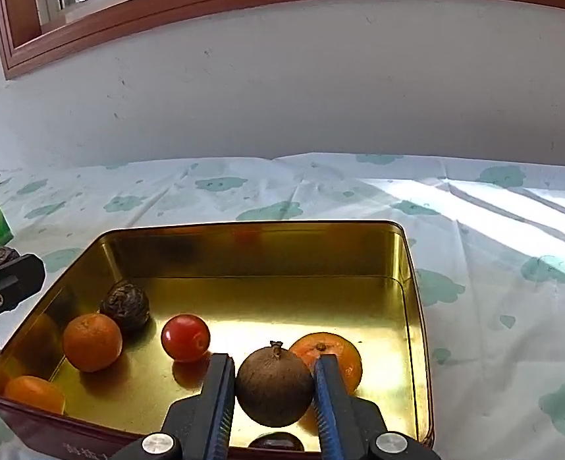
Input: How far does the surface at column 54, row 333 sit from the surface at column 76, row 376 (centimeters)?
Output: 3.5
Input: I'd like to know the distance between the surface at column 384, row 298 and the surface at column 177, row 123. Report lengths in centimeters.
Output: 57.1
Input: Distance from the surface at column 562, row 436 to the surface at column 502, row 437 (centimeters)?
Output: 3.7
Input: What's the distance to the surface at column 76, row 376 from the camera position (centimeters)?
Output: 23.7
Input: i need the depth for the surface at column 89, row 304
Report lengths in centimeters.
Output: 28.8
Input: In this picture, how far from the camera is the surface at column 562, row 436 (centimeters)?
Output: 15.5
